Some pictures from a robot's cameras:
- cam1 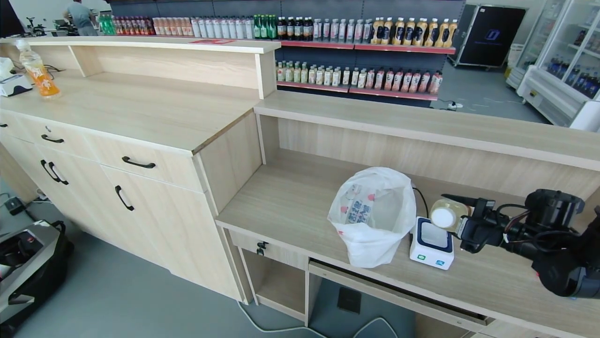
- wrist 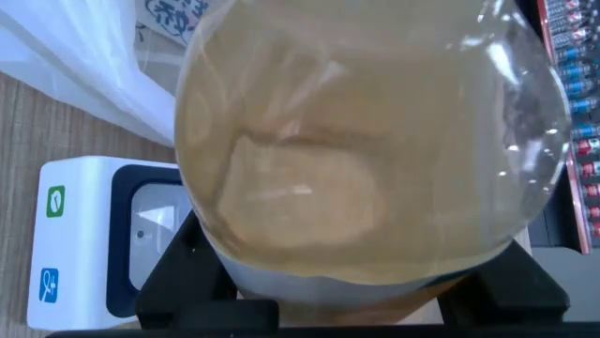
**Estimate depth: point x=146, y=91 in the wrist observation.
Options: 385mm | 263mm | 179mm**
179mm

